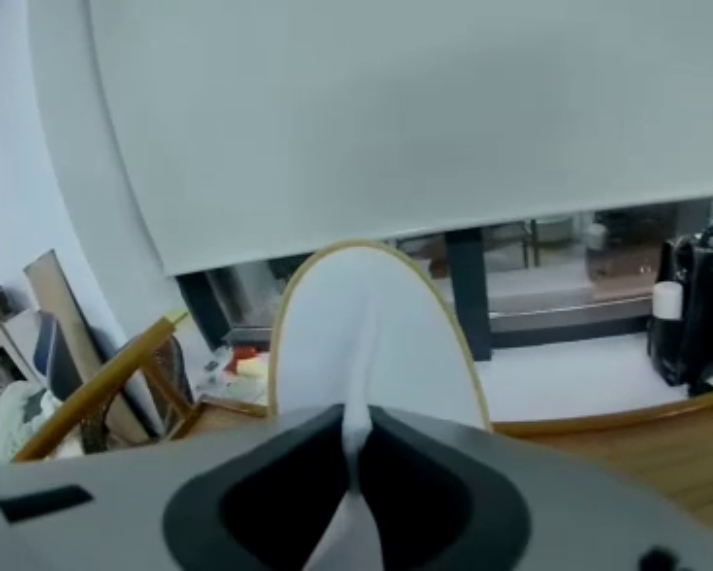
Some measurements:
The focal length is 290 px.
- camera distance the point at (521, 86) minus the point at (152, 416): -617 mm
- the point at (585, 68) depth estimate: 326 mm
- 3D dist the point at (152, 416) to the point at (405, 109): 1344 mm
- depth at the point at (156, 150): 657 mm
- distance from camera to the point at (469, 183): 479 mm
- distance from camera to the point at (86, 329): 877 mm
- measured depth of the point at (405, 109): 453 mm
